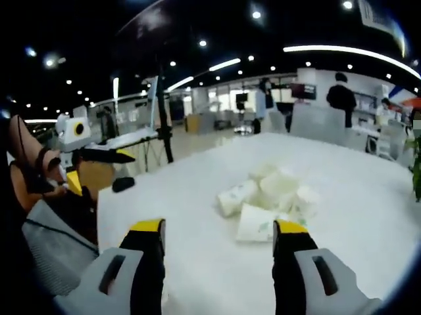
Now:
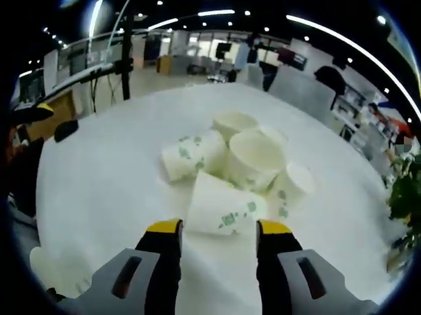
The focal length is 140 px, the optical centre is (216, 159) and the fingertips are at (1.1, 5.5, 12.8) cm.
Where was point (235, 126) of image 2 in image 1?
[263, 173]
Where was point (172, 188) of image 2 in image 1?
[226, 219]
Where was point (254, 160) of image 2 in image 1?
[276, 191]
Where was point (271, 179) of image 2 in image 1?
[289, 201]
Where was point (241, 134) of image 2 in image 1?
[267, 177]
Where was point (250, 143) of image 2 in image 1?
[273, 182]
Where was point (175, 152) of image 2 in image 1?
[228, 195]
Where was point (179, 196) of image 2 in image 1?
[231, 224]
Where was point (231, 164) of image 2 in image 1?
[262, 197]
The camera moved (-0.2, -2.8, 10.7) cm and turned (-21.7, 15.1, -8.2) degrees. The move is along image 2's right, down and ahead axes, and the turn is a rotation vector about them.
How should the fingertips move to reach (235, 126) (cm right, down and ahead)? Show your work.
In image 1: (263, 173)
Lens distortion: small
Corrected for the turn = (263, 173) rotated by (21.7, -15.1, 8.2) degrees = (226, 123)
Parallax in x = 226 − 235 = -9 px, too small to triangulate
Depth ≈ 19.1 cm
Right of the camera ≈ 2.6 cm
Down from the camera ≈ -4.7 cm
From the fingertips = (right, down, depth) − fingertips = (2.6, -4.7, 19.1) − (1.1, 5.5, 12.8) = (1.5, -10.2, 6.3) cm
Would the fingertips close on that exact spot? no
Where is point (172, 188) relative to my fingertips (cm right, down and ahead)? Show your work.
In image 1: (226, 219)
Lens distortion: too large to triangulate
Depth ≈ 19.5 cm
Right of the camera ≈ -6.5 cm
Down from the camera ≈ 4.2 cm
From the fingertips = (right, down, depth) − fingertips = (-6.5, 4.2, 19.5) − (1.1, 5.5, 12.8) = (-7.6, -1.3, 6.7) cm
Would the fingertips close on that exact spot? no
